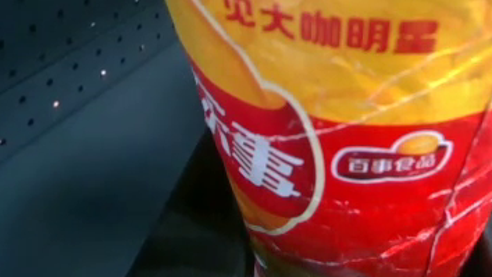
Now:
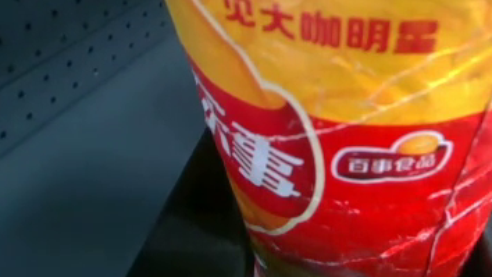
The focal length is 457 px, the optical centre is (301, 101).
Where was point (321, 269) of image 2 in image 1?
on the gripper
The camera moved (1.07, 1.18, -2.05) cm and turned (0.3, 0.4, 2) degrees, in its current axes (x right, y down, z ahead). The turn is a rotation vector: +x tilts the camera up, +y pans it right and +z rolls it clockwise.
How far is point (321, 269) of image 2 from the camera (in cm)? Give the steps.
In image 1: it moves with the camera, so can't triangulate
Depth by eye: about 7.1 cm
